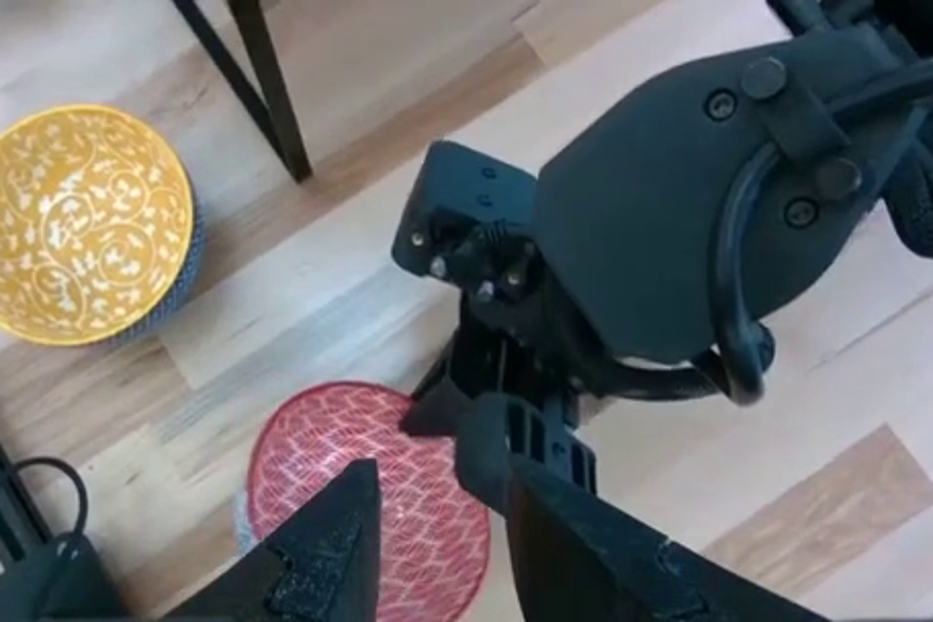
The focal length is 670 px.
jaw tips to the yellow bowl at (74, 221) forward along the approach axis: 281 mm.
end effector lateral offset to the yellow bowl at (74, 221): 184 mm to the left.
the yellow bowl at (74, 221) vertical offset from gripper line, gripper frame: 10 mm up.
